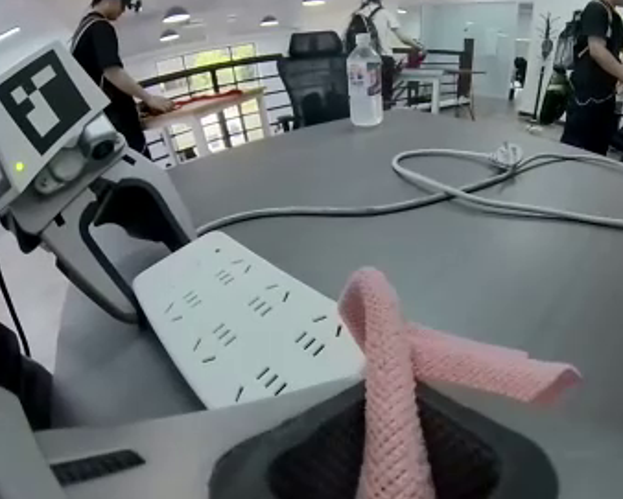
[request] How far from the surface at (446, 30) is the pink cloth at (389, 417)? A rough figure will do.
[reply] 6171 mm
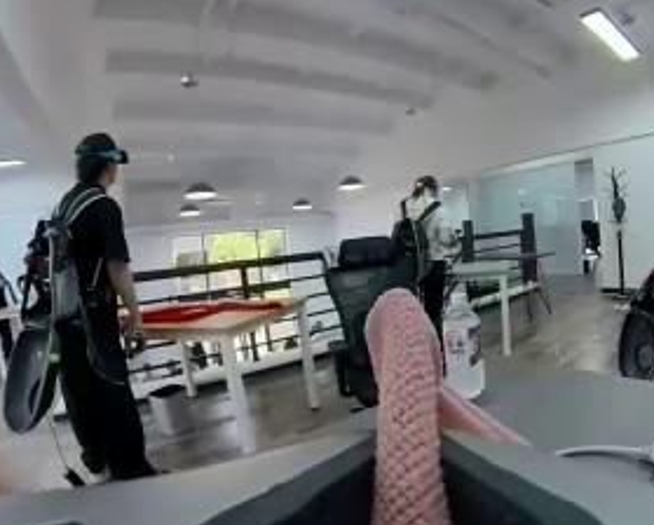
[request] How far from the surface at (268, 85) is the surface at (577, 212)? A rough figure will do.
[reply] 4909 mm
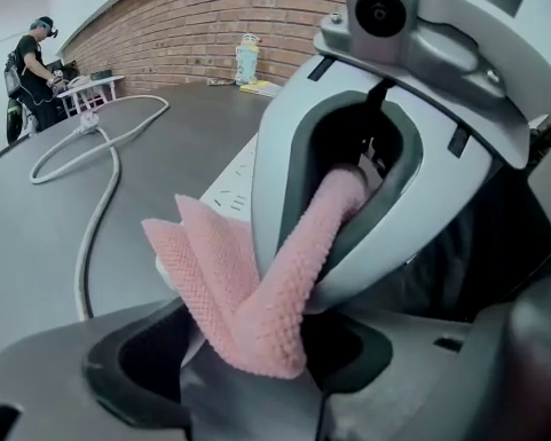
[request] How far from the surface at (398, 146) is the surface at (276, 97)? A rough figure will do.
[reply] 72 mm
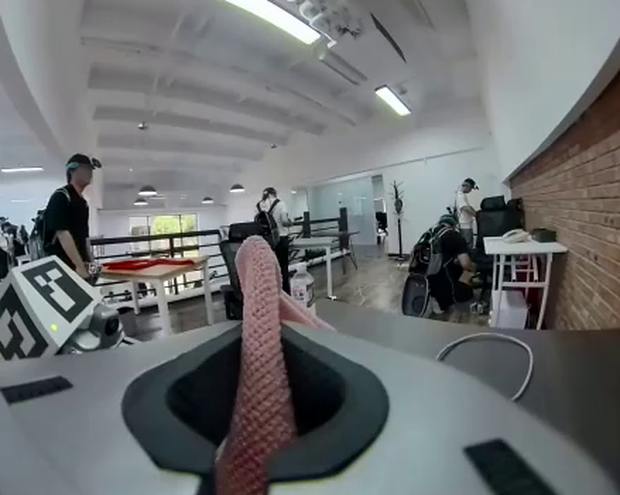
[request] How far from the surface at (294, 59) is the cloth at (256, 363)? A rough figure will do.
[reply] 3618 mm
